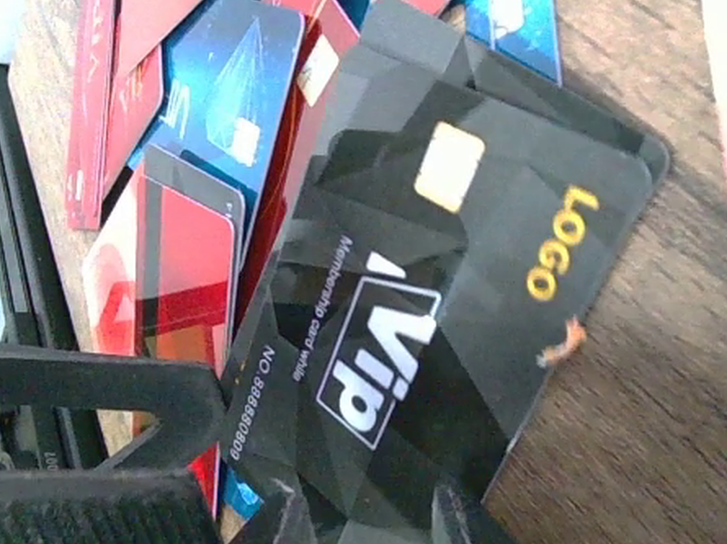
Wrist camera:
pixel <489, 216> distance to camera	9cm
pixel <226, 373> distance to camera	13cm
pixel <718, 175> distance to camera	7cm
pixel <268, 325> distance to camera	12cm
pixel <471, 275> distance to camera	9cm
